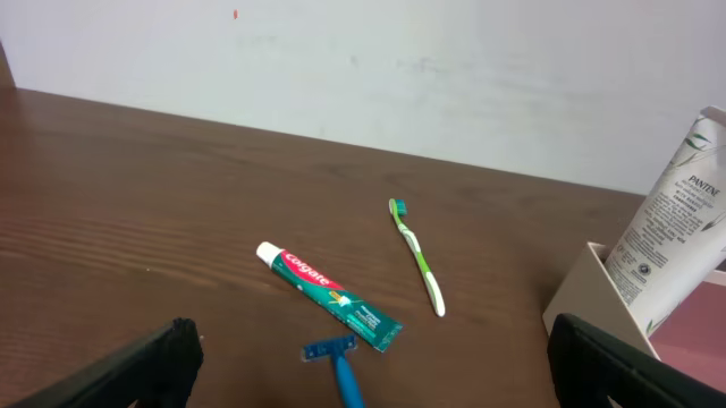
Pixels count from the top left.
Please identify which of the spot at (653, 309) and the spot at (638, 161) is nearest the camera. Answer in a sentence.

Weighing the spot at (653, 309) against the spot at (638, 161) for camera distance, the nearer is the spot at (653, 309).

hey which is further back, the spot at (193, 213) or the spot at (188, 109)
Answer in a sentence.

Between the spot at (193, 213) and the spot at (188, 109), the object deeper in the scene is the spot at (188, 109).

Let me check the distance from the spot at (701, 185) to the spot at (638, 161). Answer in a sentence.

The vector from the spot at (701, 185) to the spot at (638, 161) has a length of 46.1cm.

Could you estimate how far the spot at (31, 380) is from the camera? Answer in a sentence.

The distance from the camera to the spot at (31, 380) comes out to 22.8cm.

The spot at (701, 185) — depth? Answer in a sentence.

The distance from the camera to the spot at (701, 185) is 22.3cm.

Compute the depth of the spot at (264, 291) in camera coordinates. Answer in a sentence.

Looking through the camera, the spot at (264, 291) is about 31.9cm away.

